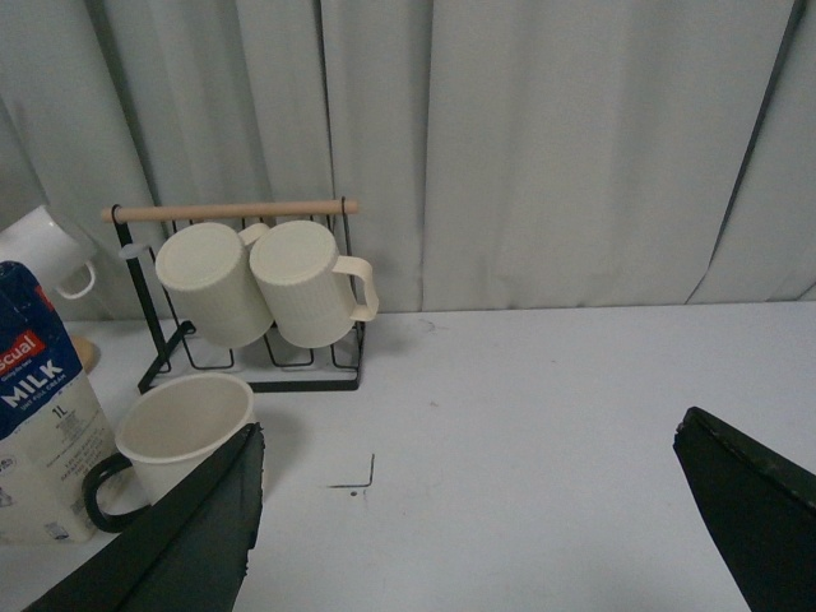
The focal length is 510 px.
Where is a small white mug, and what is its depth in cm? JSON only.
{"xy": [298, 267], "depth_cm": 42.6}
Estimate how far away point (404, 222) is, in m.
0.569
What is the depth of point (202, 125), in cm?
49.2
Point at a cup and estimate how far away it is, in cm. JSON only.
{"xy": [202, 268], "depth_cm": 42.6}
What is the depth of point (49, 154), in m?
0.516
